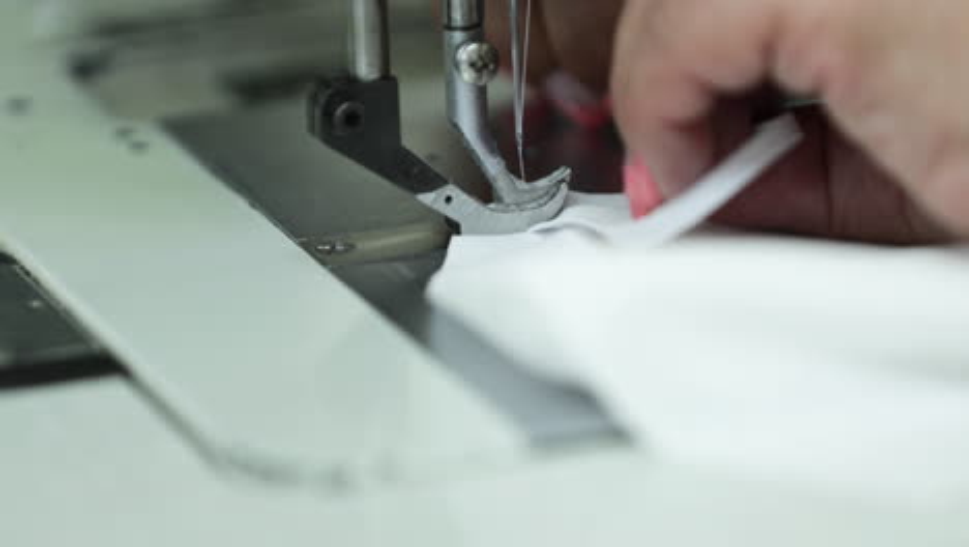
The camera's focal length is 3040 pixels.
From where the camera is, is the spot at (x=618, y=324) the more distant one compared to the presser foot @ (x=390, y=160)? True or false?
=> false
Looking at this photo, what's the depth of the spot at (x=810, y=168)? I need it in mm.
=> 419 mm
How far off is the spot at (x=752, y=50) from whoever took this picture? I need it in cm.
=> 39.2 cm
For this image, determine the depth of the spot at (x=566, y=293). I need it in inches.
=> 14.7 in
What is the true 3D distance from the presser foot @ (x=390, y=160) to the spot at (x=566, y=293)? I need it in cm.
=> 7.3 cm
